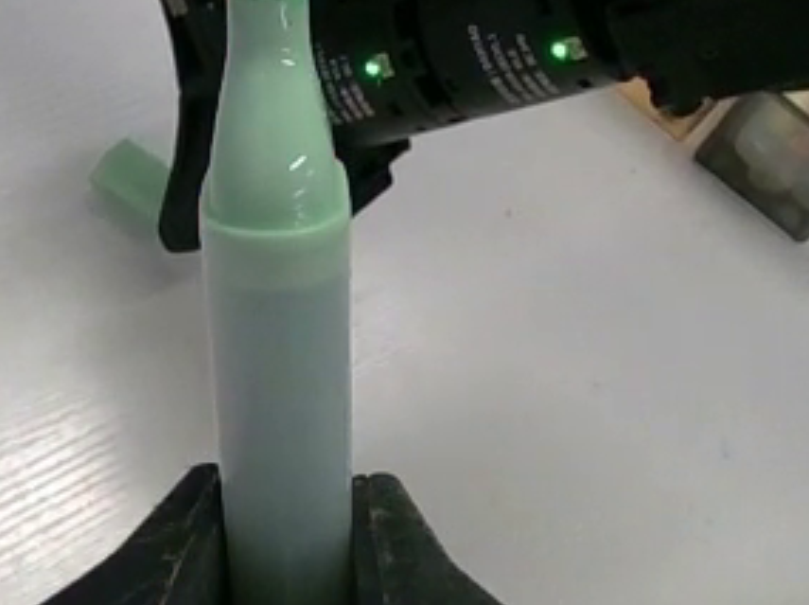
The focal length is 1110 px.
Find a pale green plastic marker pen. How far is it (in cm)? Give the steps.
Position in the image: (279, 197)
Edge pixels: (214, 356), (350, 356)
Size in the image = 350 - 214 = 136 px
Real size ≈ 1.3 cm
Distance from the camera = focal length * real size / size in the image = 1110 * 1.3 / 136 = 10.6 cm
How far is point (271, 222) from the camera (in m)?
0.098
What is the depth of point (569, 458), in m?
0.467
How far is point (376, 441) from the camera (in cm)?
44.4
